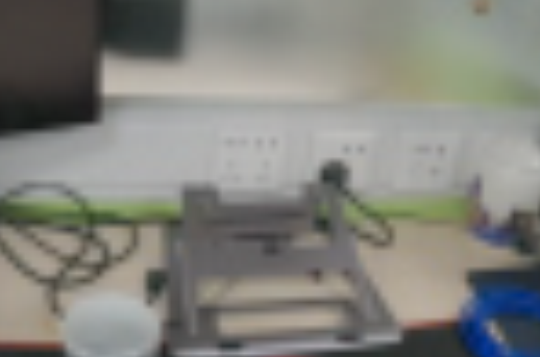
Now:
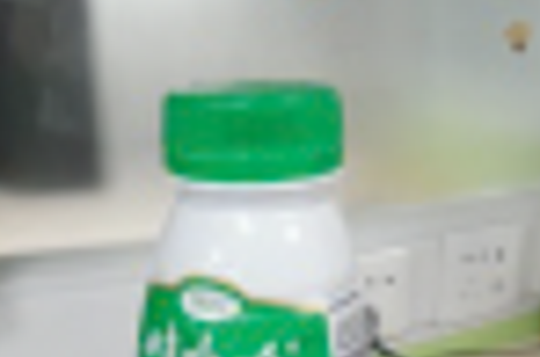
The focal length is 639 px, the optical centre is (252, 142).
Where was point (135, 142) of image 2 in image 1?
[207, 34]
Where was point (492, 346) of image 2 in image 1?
[425, 212]
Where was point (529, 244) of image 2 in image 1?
[464, 147]
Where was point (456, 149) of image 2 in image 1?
[423, 72]
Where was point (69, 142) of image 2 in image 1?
[167, 28]
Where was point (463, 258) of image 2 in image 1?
[415, 147]
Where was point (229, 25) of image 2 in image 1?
out of view
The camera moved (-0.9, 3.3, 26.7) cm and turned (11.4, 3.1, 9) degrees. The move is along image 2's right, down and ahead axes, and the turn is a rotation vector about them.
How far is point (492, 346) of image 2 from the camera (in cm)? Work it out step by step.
Same point in image 1: (425, 212)
Lens distortion: too large to triangulate
Estimated depth ≈ 57.2 cm
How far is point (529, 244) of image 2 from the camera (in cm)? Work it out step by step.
Same point in image 1: (464, 147)
Lens distortion: too large to triangulate
Estimated depth ≈ 54.9 cm
